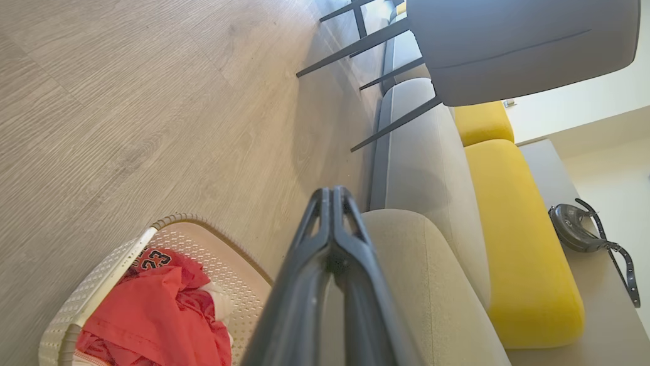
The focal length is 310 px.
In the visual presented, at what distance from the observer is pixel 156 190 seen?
0.546 meters

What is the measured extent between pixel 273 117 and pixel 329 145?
0.297 m

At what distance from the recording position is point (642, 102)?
1942 millimetres

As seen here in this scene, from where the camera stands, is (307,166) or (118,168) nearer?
(118,168)

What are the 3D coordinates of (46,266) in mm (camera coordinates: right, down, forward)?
(-352, 105, 397)

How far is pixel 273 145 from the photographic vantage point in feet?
2.801

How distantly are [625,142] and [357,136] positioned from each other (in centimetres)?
227.7

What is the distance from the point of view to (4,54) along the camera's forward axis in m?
0.404

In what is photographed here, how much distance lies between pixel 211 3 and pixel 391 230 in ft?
2.460

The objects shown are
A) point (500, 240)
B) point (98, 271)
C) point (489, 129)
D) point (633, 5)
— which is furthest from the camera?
point (489, 129)

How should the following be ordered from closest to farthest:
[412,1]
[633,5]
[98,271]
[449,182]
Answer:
[98,271] < [633,5] < [412,1] < [449,182]

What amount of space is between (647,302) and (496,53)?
1836 mm

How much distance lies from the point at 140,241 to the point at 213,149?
14.08 inches

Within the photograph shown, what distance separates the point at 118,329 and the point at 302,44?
107.9cm

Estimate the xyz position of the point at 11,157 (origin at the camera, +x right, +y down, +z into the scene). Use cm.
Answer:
(-40.3, -3.3, 39.2)

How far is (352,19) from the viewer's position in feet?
5.969

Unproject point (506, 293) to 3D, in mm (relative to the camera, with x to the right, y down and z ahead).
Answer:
(800, 487, 1343)

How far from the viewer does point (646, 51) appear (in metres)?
2.172

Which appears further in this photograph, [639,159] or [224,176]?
[639,159]

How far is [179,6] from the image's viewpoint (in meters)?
0.692

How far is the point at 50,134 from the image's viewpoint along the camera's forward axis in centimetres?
43.4

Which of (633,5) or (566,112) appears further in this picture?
(566,112)

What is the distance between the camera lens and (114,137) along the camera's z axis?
508 millimetres
